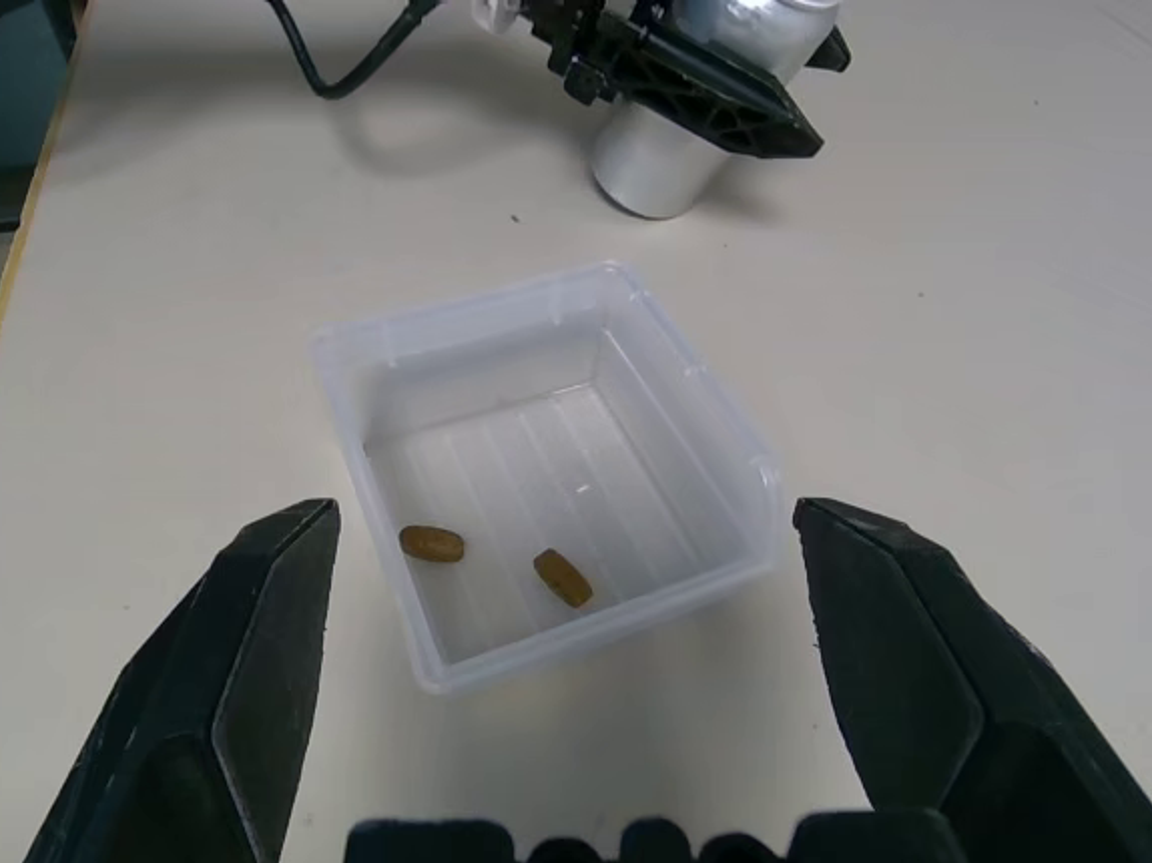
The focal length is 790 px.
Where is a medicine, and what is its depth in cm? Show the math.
Position in the image: (552, 566)
Opposite edges: (539, 555), (585, 601)
Apparent size = sqrt((585 - 539)^2 + (601 - 555)^2) = 65 px
Actual size: about 1.9 cm
Depth = focal length * actual size / apparent size = 790 * 1.9 / 65 = 23.1 cm
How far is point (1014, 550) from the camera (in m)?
0.253
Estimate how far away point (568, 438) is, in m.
0.277
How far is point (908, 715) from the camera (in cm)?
8.9
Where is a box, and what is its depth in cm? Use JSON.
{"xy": [536, 416], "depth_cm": 28.4}
